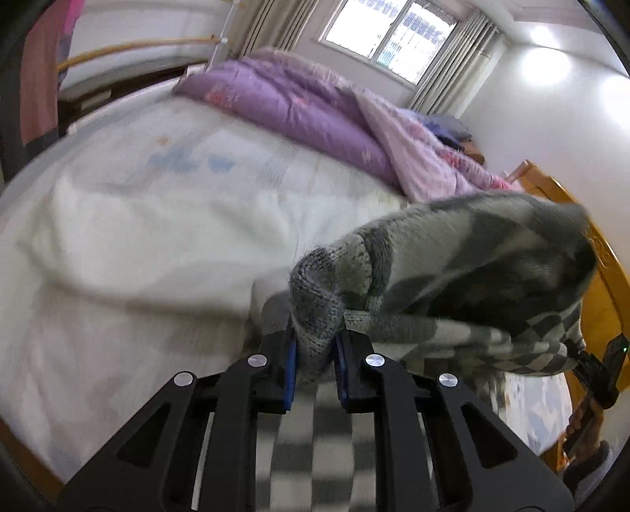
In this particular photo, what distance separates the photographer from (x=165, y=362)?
0.659 ft

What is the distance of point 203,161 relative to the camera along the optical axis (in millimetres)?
422

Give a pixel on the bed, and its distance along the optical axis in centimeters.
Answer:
(117, 315), 20.0 centimeters

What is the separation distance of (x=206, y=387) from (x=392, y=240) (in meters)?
0.096

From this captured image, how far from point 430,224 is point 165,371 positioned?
0.875ft

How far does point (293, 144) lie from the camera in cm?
63.5

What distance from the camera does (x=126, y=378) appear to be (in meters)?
0.166

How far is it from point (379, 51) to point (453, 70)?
930mm

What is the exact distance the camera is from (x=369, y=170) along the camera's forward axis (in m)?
0.712

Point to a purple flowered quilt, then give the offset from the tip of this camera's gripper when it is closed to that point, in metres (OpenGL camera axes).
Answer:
[299,102], offset (-0.056, 0.538, -0.556)

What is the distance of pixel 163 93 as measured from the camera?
534 millimetres

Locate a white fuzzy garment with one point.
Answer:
[137, 229]

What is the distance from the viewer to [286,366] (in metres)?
0.075

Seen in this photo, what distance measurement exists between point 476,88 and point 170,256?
11.713 feet

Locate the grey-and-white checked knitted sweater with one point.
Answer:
(453,268)

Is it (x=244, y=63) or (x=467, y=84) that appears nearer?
(x=244, y=63)

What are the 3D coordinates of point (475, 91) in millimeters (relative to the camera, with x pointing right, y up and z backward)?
(2051, 2105, -2070)

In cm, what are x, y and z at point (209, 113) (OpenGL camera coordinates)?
(-30.6, 40.8, -56.1)

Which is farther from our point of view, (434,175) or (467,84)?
(467,84)

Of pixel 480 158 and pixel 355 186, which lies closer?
pixel 355 186

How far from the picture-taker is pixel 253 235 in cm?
34.4
